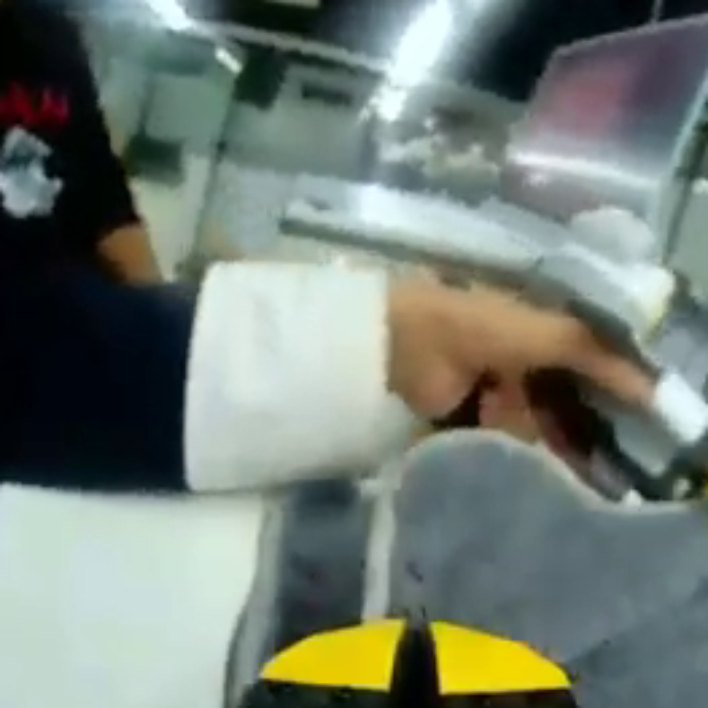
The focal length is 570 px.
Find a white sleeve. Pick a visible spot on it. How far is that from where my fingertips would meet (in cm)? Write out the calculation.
Where the fingertips would meet: at (442, 598), depth ≈ 12.8 cm
White sleeve: at (292, 399), depth ≈ 23.4 cm
Forward = object depth − fingertip depth = 23.4 − 12.8 = 10.6 cm
Right of the fingertips ≈ -5.4 cm
Down from the fingertips ≈ -4.1 cm
Distance = √(forward² + right² + down²) = √(10.6² + (-5.4)² + (-4.1)²) = 12.6 cm
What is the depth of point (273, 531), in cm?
23.4
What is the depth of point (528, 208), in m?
0.565
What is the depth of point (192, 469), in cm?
23.0
